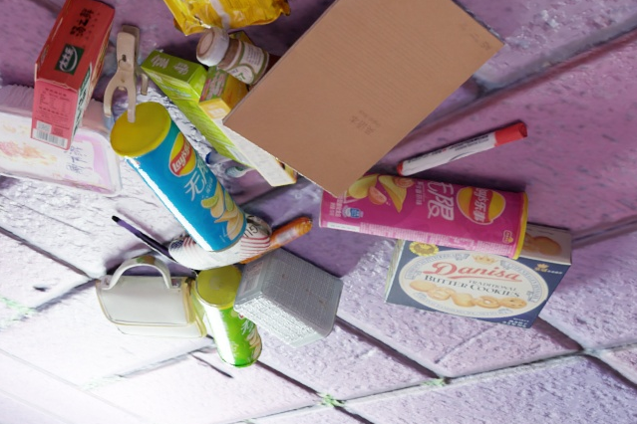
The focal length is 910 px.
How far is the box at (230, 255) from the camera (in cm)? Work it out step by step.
Opposite edges: (173, 260), (271, 228)
Physical size ≈ 13.4 cm
Size in the image = √((271 - 173)² + (260 - 228)²) = 103 px
Depth = focal length × physical size / size in the image = 910 × 13.4 / 103 = 118.4 cm
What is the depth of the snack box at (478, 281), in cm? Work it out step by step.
Opposite edges: (394, 250), (561, 279)
Physical size ≈ 20.2 cm
Size in the image = √((561 - 394)² + (279 - 250)²) = 169 px
Depth = focal length × physical size / size in the image = 910 × 20.2 / 169 = 108.8 cm
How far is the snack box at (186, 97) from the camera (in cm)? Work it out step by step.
Opposite edges: (150, 52), (250, 163)
Physical size ≈ 15.4 cm
Size in the image = √((250 - 150)² + (163 - 52)²) = 149 px
Depth = focal length × physical size / size in the image = 910 × 15.4 / 149 = 94.1 cm
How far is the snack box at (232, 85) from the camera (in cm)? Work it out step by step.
Opposite edges: (236, 33), (271, 185)
Physical size ≈ 15.4 cm
Size in the image = √((271 - 236)² + (185 - 33)²) = 156 px
Depth = focal length × physical size / size in the image = 910 × 15.4 / 156 = 89.8 cm
